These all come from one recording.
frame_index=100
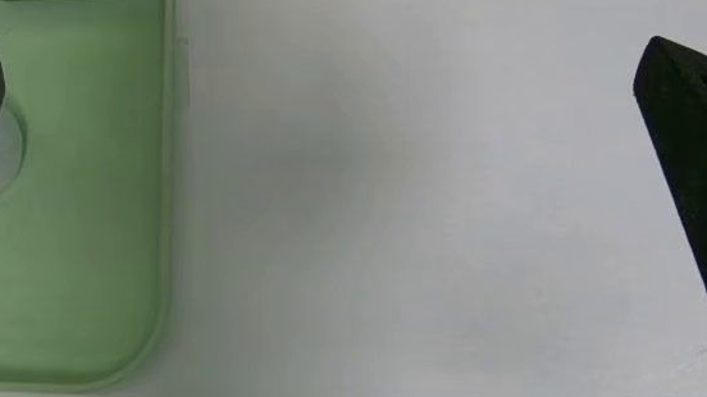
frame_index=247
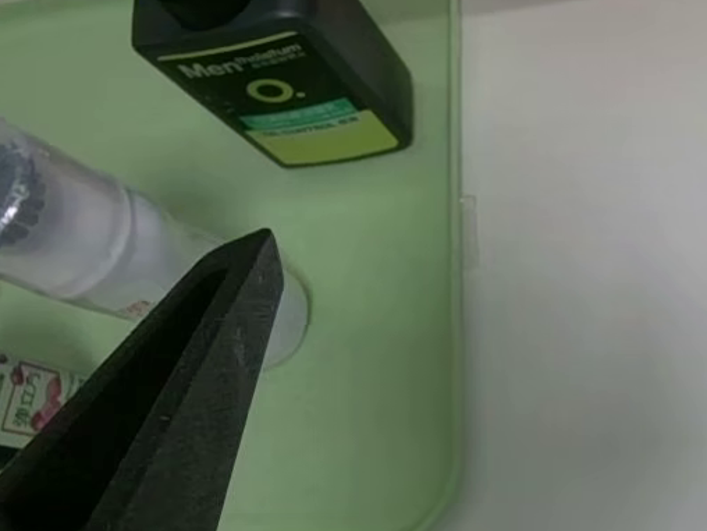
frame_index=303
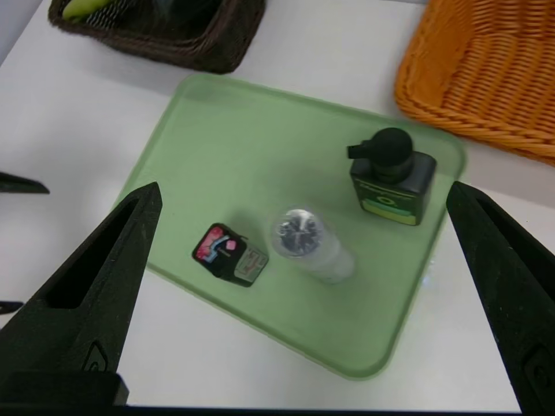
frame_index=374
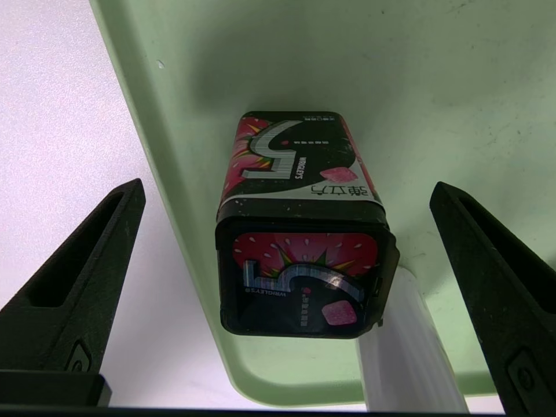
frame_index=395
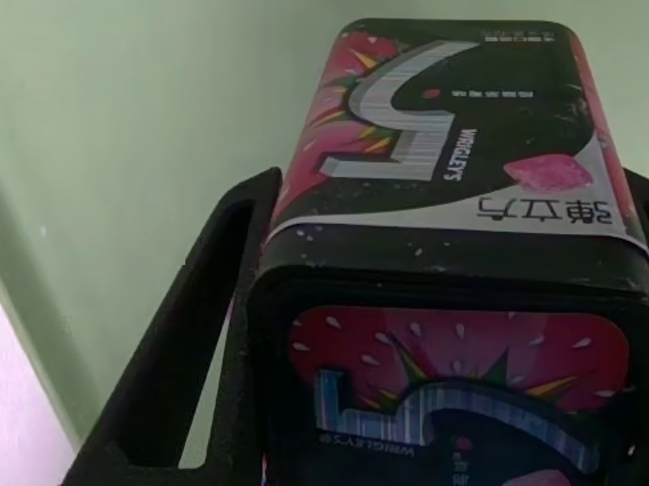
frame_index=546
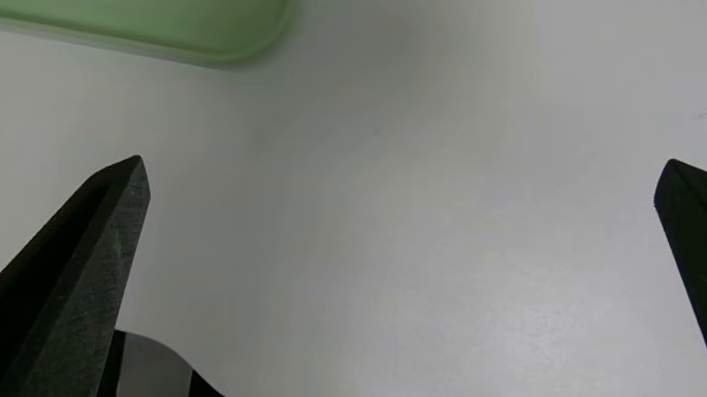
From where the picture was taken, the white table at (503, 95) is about 31.4 cm away.
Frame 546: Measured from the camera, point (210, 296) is 33.7 cm away.
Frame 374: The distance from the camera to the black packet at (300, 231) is 8.7 cm.
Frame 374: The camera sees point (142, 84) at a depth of 14.5 cm.
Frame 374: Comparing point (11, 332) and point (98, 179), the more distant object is point (98, 179).
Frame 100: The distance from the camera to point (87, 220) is 32.7 cm.
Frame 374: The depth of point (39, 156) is 16.4 cm.
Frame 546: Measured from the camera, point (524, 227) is 31.8 cm away.
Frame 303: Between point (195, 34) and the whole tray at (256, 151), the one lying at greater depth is point (195, 34).
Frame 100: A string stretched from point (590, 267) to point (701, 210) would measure 21.1 cm.
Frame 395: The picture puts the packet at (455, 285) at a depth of 9.3 cm.
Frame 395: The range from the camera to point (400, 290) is 9.4 cm.
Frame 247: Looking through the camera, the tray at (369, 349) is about 35.9 cm away.
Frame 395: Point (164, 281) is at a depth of 23.0 cm.
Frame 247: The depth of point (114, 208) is 27.3 cm.
